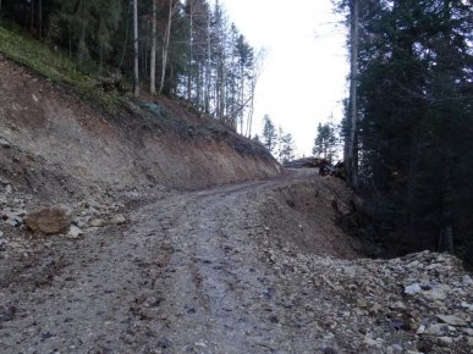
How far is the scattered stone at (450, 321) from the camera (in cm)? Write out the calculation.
Edges: (437, 317), (467, 322)
Physical size ≈ 34.2 cm
Size in pixels = √((467 − 437)² + (322 − 317)²) = 30 px
Focal length ≈ 370 px
Distance from the camera = focal length × physical size / size in pixels = 370 × 34.2 / 30 = 421.8 cm
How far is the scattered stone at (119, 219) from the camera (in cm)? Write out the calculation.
Edges: (110, 219), (126, 219)
Physical size ≈ 37.0 cm
Size in pixels = 126 − 110 = 16 px
Distance from the camera = focal length × physical size / size in pixels = 370 × 37.0 / 16 = 855.6 cm
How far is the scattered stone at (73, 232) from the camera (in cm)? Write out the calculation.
Edges: (69, 227), (82, 234)
Physical size ≈ 30.2 cm
Size in pixels = √((82 − 69)² + (234 − 227)²) = 15 px
Distance from the camera = focal length × physical size / size in pixels = 370 × 30.2 / 15 = 744.9 cm
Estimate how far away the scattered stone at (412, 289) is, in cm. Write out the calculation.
Edges: (403, 292), (420, 286)
Physical size ≈ 23.8 cm
Size in pixels = √((420 − 403)² + (292 − 286)²) = 18 px
Distance from the camera = focal length × physical size / size in pixels = 370 × 23.8 / 18 = 489.2 cm
